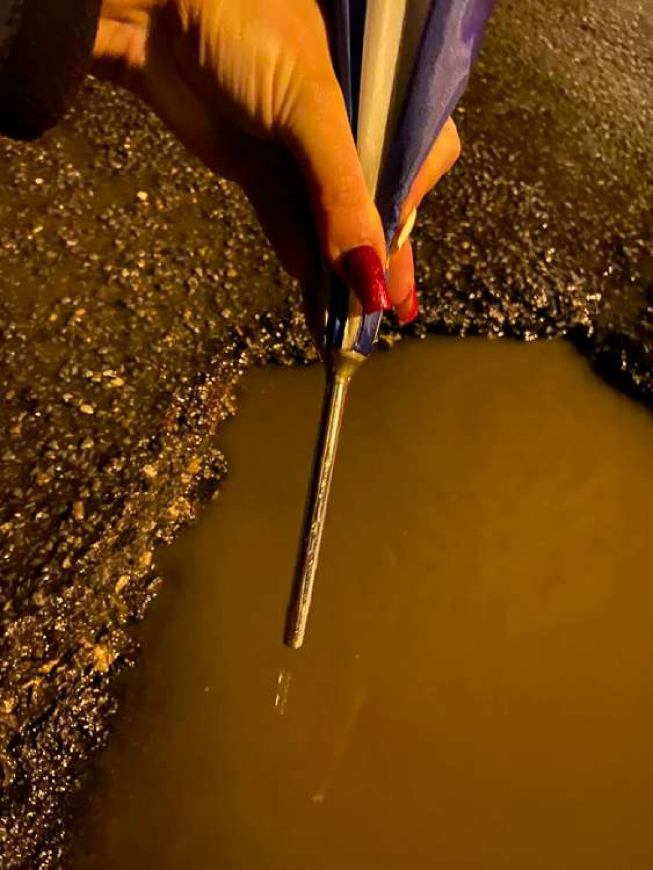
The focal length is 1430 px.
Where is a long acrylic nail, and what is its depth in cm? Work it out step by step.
Pixel: (366, 278)
Edges: (354, 248), (379, 311)
Span in pixels = sqrt((379 - 354)^2 + (311 - 248)^2) = 68 px
Real span: about 2.2 cm
Distance = focal length * real span / span in pixels = 1430 * 2.2 / 68 = 46.3 cm
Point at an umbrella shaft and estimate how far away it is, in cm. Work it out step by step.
Pixel: (316, 505)
Edges: (292, 646), (347, 366)
Span in pixels = sqrt((347 - 292)^2 + (646 - 366)^2) = 285 px
Real span: about 9.8 cm
Distance = focal length * real span / span in pixels = 1430 * 9.8 / 285 = 49.2 cm
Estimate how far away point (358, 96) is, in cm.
46.4
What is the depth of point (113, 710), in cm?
58.2
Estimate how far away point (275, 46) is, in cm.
48.1
